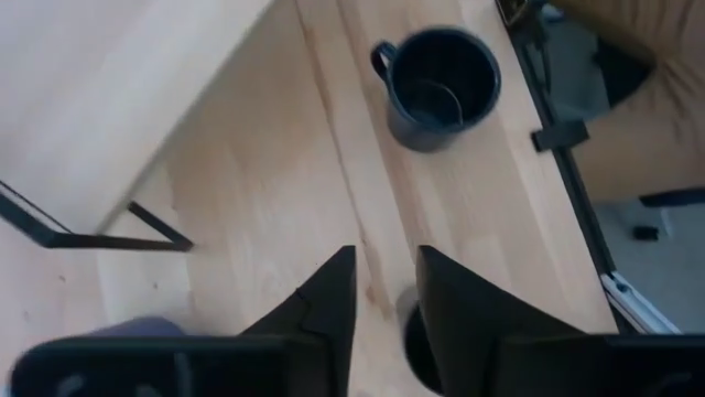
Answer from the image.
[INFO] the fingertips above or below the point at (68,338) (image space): above
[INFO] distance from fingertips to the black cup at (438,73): 32.8 cm
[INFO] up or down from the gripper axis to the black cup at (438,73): up
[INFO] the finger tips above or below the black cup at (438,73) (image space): below
